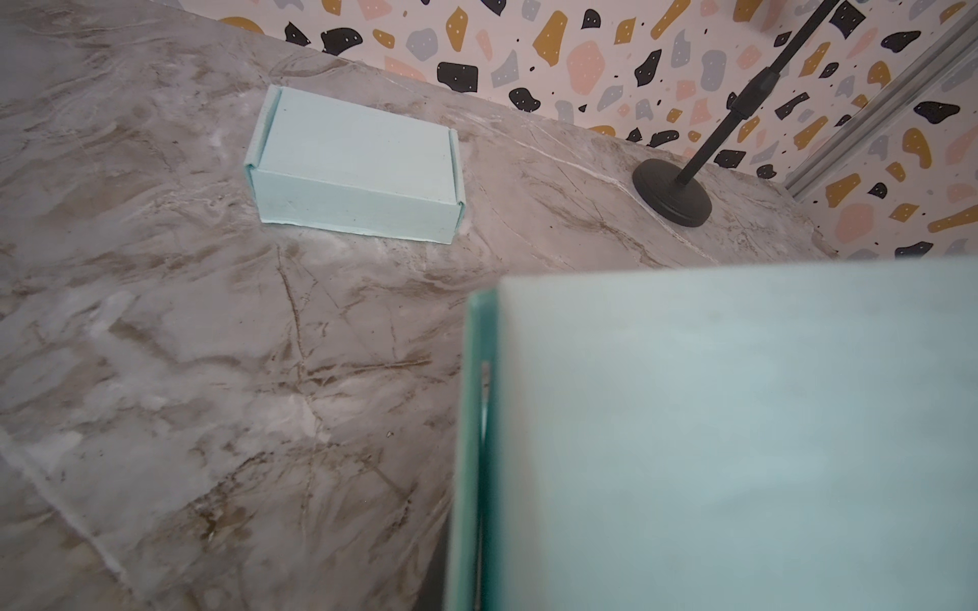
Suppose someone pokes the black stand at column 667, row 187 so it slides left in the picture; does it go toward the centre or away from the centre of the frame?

Toward the centre

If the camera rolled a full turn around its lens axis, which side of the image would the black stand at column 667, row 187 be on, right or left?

Right

